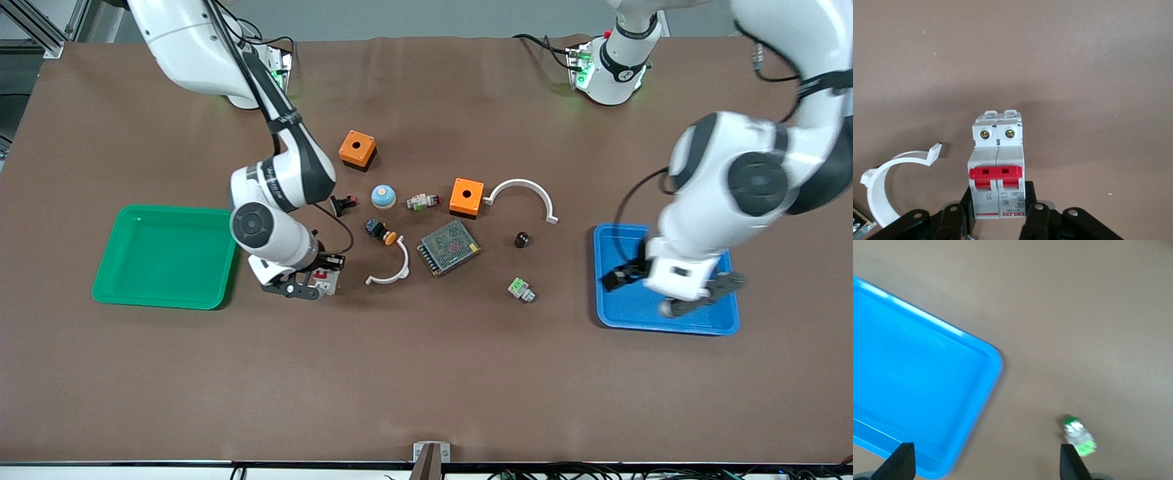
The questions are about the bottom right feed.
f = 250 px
Is the blue tray seen at column 892, row 380 within a radius of 140 millimetres around the gripper fingertips? Answer yes or no.
Answer:
No
